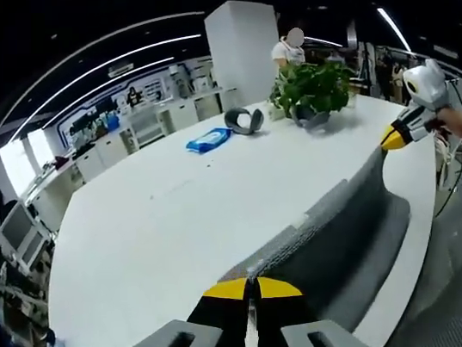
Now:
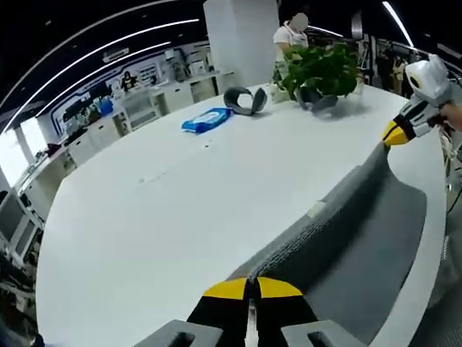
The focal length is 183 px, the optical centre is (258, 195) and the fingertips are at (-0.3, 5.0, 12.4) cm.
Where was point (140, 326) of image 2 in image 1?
[144, 325]
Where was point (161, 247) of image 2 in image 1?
[168, 254]
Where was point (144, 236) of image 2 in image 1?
[153, 244]
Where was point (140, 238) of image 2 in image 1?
[150, 246]
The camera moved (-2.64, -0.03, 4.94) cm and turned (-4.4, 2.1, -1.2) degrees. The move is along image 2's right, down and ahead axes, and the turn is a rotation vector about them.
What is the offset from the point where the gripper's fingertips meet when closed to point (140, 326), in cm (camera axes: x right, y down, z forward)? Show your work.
Same point in image 1: (144, 325)
Lens distortion: too large to triangulate
Depth ≈ 15.6 cm
Right of the camera ≈ -15.7 cm
Down from the camera ≈ 17.6 cm
Offset = (right, down, depth) − fingertips = (-15.7, 17.6, 15.6) − (-0.3, 5.0, 12.4) = (-15.4, 12.6, 3.2) cm
Would the fingertips close on that exact spot? no
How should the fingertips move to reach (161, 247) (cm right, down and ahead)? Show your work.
Same point in image 1: (168, 254)
Lens distortion: too large to triangulate
Depth ≈ 25.2 cm
Right of the camera ≈ -15.4 cm
Down from the camera ≈ 8.3 cm
Offset = (right, down, depth) − fingertips = (-15.4, 8.3, 25.2) − (-0.3, 5.0, 12.4) = (-15.1, 3.3, 12.8) cm
Would the fingertips close on that exact spot? no
